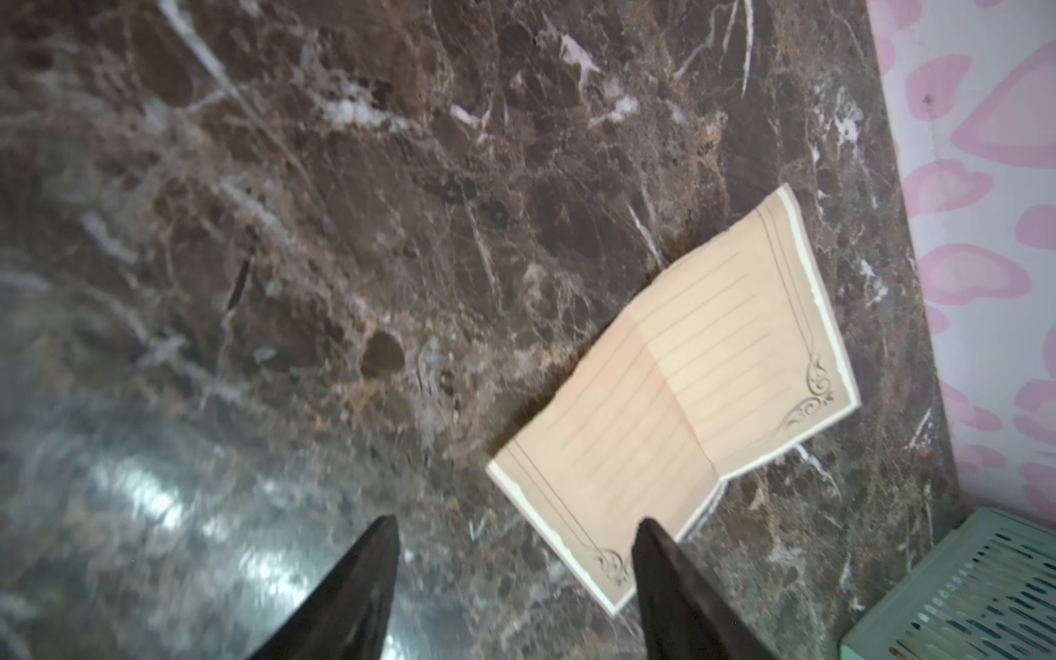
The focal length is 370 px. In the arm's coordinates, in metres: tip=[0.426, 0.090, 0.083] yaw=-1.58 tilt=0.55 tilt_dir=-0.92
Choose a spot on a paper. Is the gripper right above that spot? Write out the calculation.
Paper: at (685, 399)
Going straight down, the gripper lands at: (449, 440)
Gap right in the image: about 0.124 m
Gap up in the image: about 0.001 m
Image right, in the arm's axes = (cos(yaw), sin(yaw)) = (cos(-1.58), sin(-1.58)) = (-0.009, -1.000)
Image up, in the arm's axes = (-sin(yaw), cos(yaw)) = (1.000, -0.009)
Move = gap right * image right + gap up * image up = 0.124 * (-0.009, -1.000) + 0.001 * (1.000, -0.009) = (0.000, -0.124) m
Goal = tip + move = (0.426, 0.090) + (0.000, -0.124) = (0.426, -0.034) m
Distance to move = sqrt(0.000^2 + (-0.124)^2) = 0.124 m
Lined up (within 0.02 m)? 0.124 >= 0.02, so no
